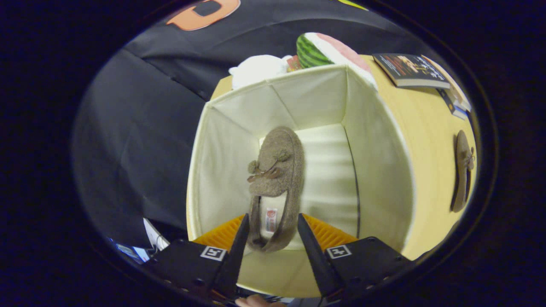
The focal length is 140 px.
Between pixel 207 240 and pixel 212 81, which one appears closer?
pixel 207 240

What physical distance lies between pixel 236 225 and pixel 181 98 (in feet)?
2.64

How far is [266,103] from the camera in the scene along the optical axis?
0.577ft

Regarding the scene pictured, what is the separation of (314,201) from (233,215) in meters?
0.14

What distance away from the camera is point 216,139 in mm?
164

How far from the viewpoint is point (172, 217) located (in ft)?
1.96

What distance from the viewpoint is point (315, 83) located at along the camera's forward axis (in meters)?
0.14

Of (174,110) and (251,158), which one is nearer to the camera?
(251,158)

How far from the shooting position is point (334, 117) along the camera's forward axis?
0.22 meters

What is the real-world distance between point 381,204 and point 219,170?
0.19 meters

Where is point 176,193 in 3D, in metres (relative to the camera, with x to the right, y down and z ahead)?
(-0.614, 0.264, 0.641)

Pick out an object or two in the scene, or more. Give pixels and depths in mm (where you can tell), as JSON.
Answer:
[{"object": "shoe", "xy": [276, 179]}, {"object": "watermelon-slice cushion", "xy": [328, 49]}, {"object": "table", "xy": [426, 128]}, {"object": "open box", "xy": [375, 149], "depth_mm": 116}]

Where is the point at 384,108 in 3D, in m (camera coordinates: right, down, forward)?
(0.084, -0.043, 0.076)

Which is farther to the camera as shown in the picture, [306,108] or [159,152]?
[159,152]

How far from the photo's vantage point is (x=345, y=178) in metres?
0.22

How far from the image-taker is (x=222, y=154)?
0.17 meters

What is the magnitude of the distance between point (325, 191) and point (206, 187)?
0.19m

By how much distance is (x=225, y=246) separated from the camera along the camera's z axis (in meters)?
0.07
